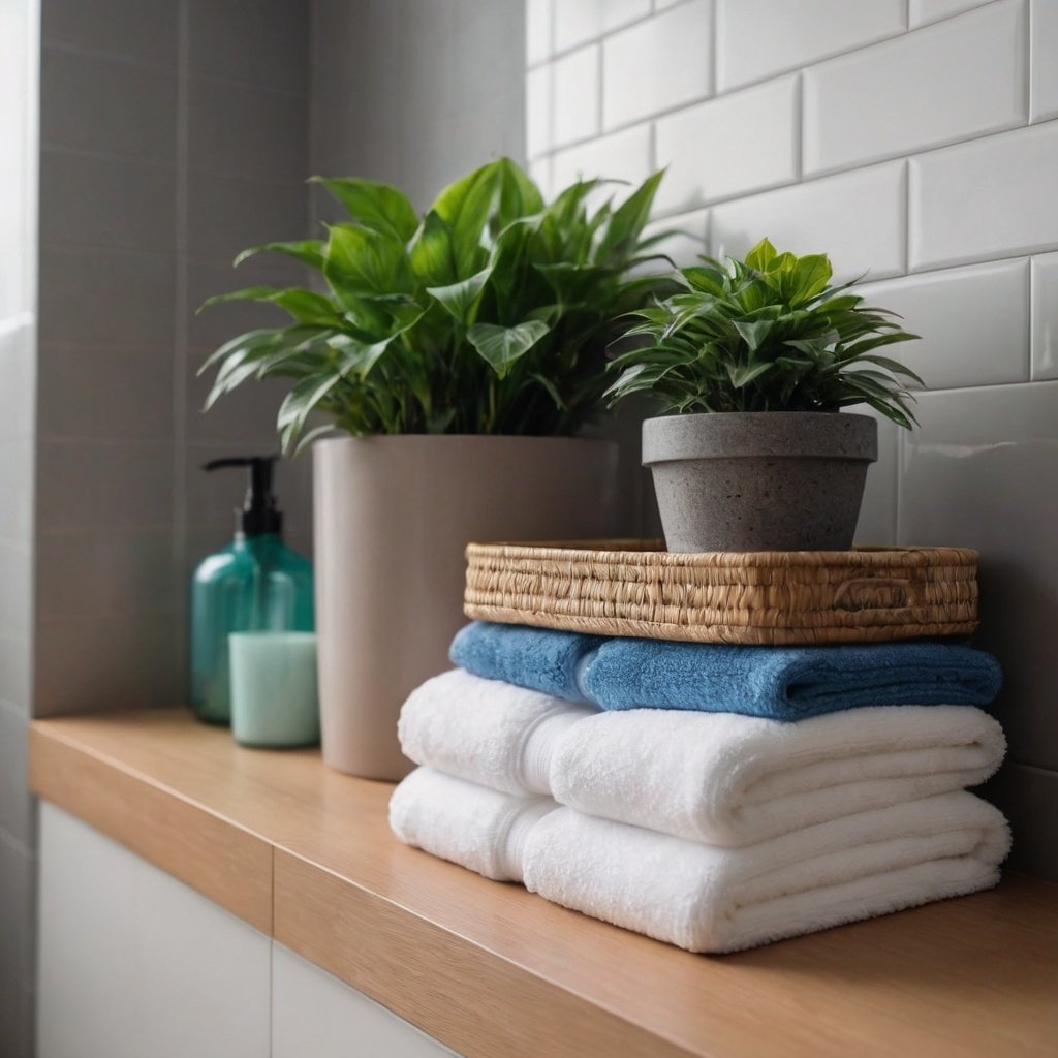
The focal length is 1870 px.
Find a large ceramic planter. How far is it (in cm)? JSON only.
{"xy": [422, 560], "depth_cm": 123.0}
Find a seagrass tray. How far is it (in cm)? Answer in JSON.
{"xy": [725, 590], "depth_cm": 94.5}
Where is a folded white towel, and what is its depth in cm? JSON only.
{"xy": [695, 757], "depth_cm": 90.3}
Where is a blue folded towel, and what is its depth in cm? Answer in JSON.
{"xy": [730, 673], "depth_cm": 92.8}
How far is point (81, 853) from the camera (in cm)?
143.4
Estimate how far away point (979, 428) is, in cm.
106.4
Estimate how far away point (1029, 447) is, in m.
1.038
